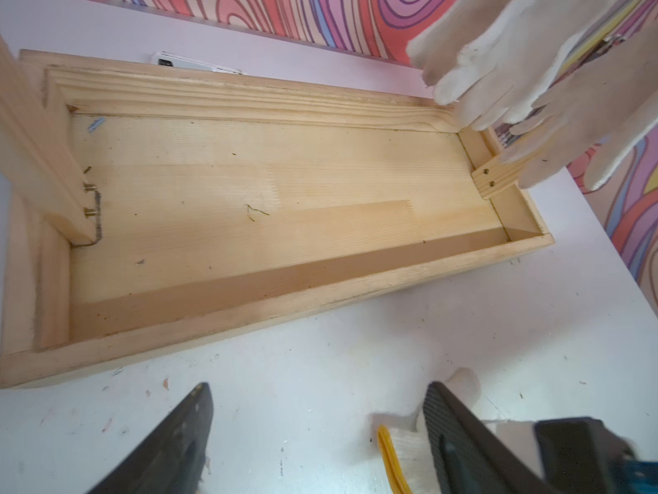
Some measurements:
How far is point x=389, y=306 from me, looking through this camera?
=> Point x=389, y=306 sits about 314 mm away.
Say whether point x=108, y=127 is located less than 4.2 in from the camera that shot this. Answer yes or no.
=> No.
